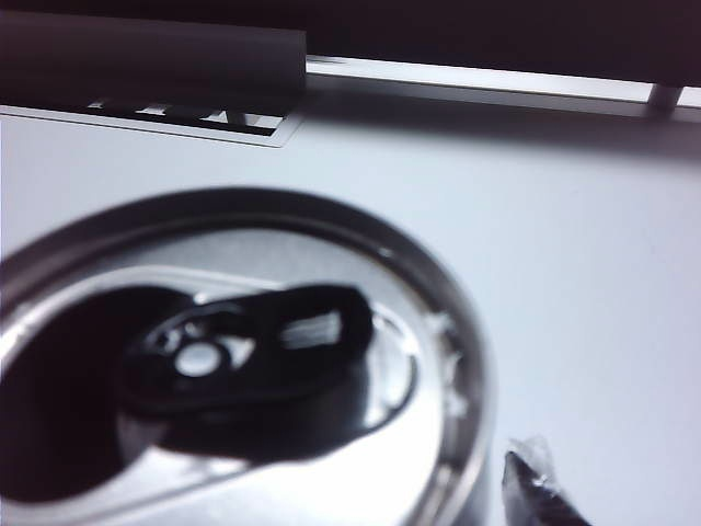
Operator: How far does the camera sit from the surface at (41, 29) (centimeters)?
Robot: 48.1 centimeters.
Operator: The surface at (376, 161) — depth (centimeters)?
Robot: 36.6 centimeters.
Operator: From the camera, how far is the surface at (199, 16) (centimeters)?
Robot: 46.1 centimeters.
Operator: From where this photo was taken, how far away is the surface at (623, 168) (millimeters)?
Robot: 356 millimeters.
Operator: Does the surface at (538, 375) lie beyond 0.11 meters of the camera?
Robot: Yes.
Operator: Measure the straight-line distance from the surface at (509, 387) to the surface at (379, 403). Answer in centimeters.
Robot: 5.6 centimeters.
